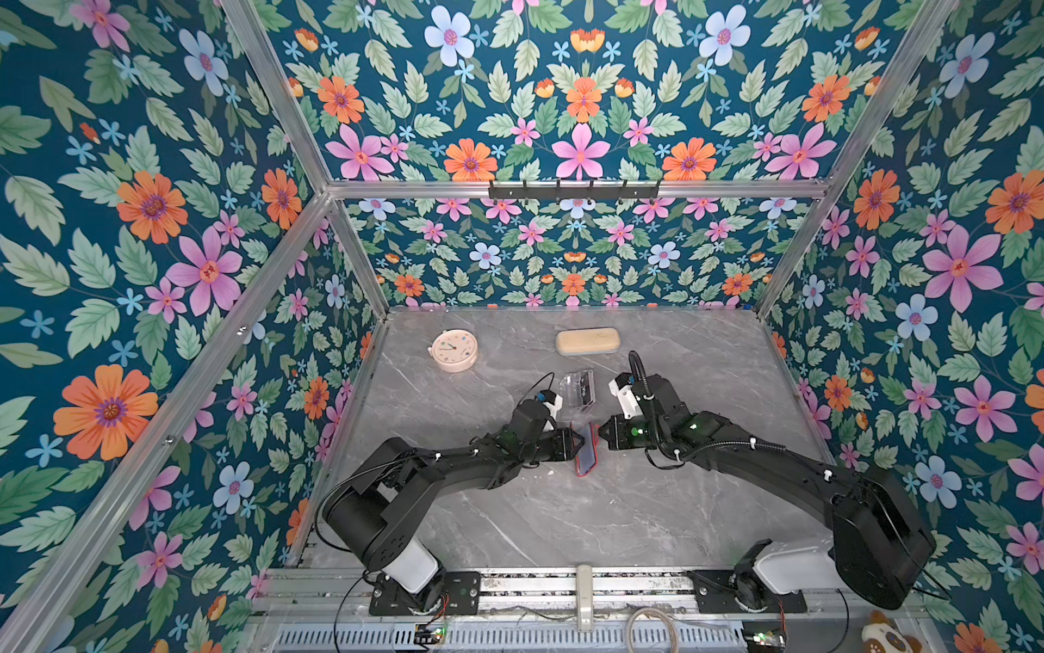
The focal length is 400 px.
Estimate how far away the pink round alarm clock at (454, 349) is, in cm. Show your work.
Endpoints: (443, 368), (466, 330)
Actual size ≈ 12.6 cm
Size in the image = √((466 − 443)² + (368 − 330)²) = 44 px
Distance = focal length × actual size / size in the image = 400 × 12.6 / 44 = 114.5 cm
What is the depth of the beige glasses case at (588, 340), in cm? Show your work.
Endpoints: (556, 341), (620, 340)
Actual size ≈ 17.7 cm
Size in the image = √((620 − 556)² + (341 − 340)²) = 64 px
Distance = focal length × actual size / size in the image = 400 × 17.7 / 64 = 110.6 cm
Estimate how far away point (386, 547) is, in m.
0.461
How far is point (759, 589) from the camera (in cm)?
65.2
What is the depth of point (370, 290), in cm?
119.4
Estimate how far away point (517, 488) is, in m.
0.891
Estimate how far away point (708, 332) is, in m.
1.178
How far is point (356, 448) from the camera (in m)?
0.960
